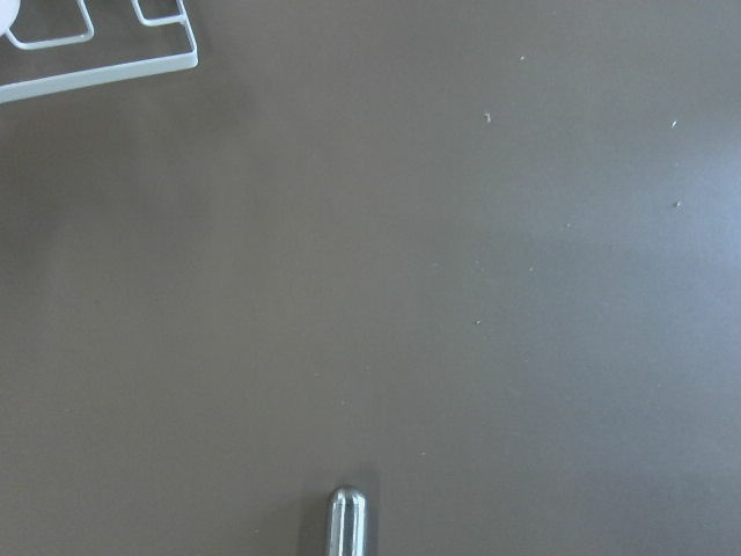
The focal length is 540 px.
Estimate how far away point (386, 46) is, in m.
0.39
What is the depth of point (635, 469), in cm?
38.3
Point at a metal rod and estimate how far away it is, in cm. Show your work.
Location: (349, 503)
Edges: (328, 520), (366, 522)
Apparent size = √((366 - 328)² + (522 - 520)²) = 38 px
True size ≈ 2.3 cm
Depth = focal length · true size / apparent size = 540 · 2.3 / 38 = 32.7 cm
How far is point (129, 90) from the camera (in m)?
0.34
